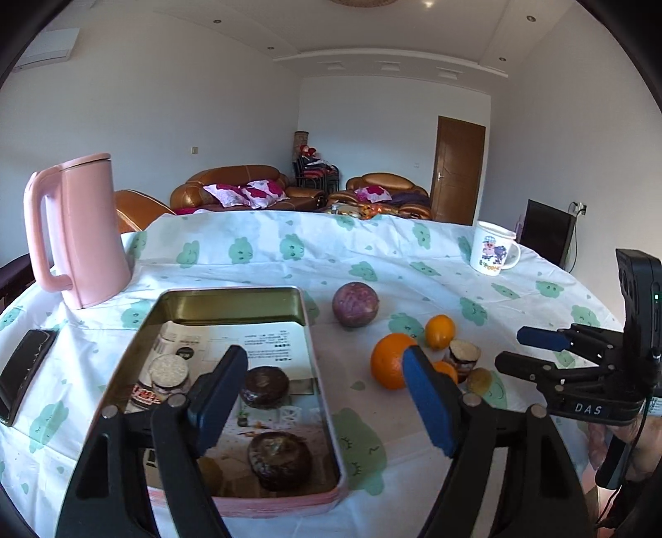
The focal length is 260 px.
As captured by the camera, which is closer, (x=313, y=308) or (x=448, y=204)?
(x=313, y=308)

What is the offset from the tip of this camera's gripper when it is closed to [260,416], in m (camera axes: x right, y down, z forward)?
(-0.047, 0.064, 0.036)

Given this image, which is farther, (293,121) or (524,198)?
(293,121)

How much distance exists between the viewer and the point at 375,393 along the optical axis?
0.194 m

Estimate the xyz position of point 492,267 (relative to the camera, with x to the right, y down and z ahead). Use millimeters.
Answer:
(352, -33, 443)

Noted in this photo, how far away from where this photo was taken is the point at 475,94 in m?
2.889

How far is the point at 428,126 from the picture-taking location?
3479mm

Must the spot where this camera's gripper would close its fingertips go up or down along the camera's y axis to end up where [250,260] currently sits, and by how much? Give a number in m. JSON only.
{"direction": "up", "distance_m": 0.074}

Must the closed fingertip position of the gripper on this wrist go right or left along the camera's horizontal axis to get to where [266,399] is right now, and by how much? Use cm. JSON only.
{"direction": "left", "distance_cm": 3.9}

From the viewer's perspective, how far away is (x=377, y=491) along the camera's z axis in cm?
11.7

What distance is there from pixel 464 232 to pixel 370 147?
4132 millimetres

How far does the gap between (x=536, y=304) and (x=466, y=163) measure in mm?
4326

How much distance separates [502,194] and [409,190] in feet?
4.941

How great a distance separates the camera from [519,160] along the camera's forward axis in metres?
2.223

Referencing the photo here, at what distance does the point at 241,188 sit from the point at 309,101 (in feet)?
9.320

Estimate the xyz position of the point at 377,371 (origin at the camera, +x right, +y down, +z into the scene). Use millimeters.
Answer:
(43, 70, 191)

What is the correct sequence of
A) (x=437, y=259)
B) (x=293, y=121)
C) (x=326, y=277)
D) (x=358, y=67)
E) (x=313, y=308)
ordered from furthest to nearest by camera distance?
(x=293, y=121) > (x=358, y=67) > (x=437, y=259) > (x=326, y=277) > (x=313, y=308)

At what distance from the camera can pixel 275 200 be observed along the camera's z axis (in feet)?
9.739

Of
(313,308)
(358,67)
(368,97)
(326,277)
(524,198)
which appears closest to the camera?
(313,308)

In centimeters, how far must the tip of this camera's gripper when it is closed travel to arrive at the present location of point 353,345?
12.6

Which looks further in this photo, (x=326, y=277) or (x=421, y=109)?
(x=421, y=109)

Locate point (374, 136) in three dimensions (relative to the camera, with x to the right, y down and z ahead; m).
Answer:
(0.896, -2.590, 3.865)

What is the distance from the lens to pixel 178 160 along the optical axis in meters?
2.213

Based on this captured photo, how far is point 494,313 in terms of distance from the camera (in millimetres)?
311

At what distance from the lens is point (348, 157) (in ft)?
13.675

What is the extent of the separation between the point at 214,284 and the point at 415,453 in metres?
0.300

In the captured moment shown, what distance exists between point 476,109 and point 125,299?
5.042m
